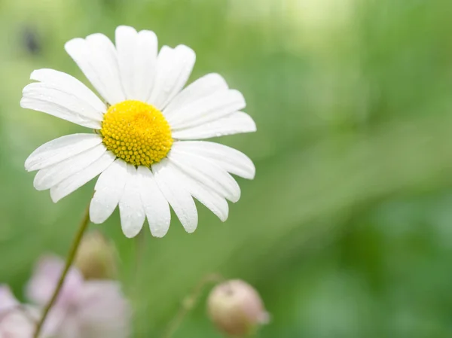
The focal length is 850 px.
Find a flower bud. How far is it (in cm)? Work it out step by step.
Location: (96, 257)
Edge pixels: (90, 232), (102, 278)
Span in the image = √((102 − 90)² + (278 − 232)²) = 48 px
Real span ≈ 1.1 cm
Depth = focal length × real span ÷ span in the image = 850 × 1.1 ÷ 48 = 19.5 cm
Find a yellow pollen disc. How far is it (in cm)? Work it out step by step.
Location: (136, 132)
Edge pixels: (105, 114), (167, 151)
Span in the image = √((167 − 105)² + (151 − 114)²) = 72 px
Real span ≈ 1.4 cm
Depth = focal length × real span ÷ span in the image = 850 × 1.4 ÷ 72 = 16.5 cm
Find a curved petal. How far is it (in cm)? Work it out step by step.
Location: (220, 156)
Edge pixels: (174, 142), (255, 170)
Span in the image = √((255 − 174)² + (170 − 142)²) = 86 px
Real span ≈ 1.7 cm
Depth = focal length × real span ÷ span in the image = 850 × 1.7 ÷ 86 = 16.8 cm
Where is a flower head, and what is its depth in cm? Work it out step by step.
Location: (140, 132)
Edge pixels: (32, 76), (239, 189)
Span in the image = √((239 − 32)² + (189 − 76)²) = 236 px
Real span ≈ 4.5 cm
Depth = focal length × real span ÷ span in the image = 850 × 4.5 ÷ 236 = 16.2 cm
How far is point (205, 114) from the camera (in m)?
0.171
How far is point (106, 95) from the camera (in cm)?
16.7
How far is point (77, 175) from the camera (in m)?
0.149
